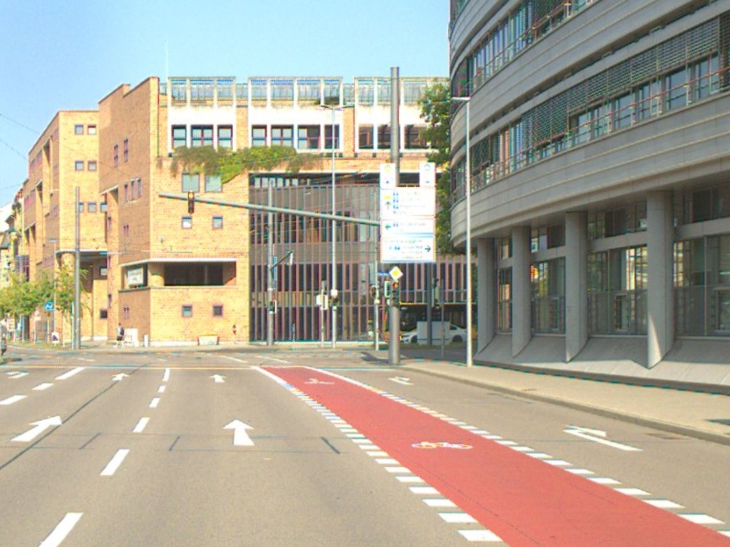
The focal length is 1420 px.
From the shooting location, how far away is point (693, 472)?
51.4ft

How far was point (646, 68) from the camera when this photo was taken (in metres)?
32.7

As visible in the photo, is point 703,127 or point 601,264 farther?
point 601,264

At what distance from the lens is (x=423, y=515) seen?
37.9 ft

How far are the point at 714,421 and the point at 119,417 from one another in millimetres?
9519

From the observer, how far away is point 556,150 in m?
39.5

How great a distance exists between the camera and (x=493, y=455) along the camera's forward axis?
57.5 feet

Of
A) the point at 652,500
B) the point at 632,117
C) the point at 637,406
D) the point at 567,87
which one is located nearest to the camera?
the point at 652,500

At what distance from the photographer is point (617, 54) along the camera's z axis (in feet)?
113

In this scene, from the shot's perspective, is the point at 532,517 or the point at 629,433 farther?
the point at 629,433

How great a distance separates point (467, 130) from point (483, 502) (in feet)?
120

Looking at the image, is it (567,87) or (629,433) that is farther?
(567,87)

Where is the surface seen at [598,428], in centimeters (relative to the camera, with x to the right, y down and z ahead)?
(367, 234, 2254)

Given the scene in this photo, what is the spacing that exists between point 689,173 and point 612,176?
395 centimetres

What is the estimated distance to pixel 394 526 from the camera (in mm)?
11050

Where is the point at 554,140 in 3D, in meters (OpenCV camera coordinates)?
(5.18, -3.47, 39.39)

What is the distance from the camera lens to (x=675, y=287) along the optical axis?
3349 centimetres

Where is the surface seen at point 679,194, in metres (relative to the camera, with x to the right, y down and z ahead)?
(7.38, -1.76, 33.92)

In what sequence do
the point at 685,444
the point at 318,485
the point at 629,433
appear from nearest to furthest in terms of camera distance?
the point at 318,485 < the point at 685,444 < the point at 629,433

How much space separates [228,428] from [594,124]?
18.0 m

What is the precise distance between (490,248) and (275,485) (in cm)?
3817

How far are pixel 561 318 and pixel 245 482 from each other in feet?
97.9

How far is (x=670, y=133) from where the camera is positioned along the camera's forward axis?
102 feet
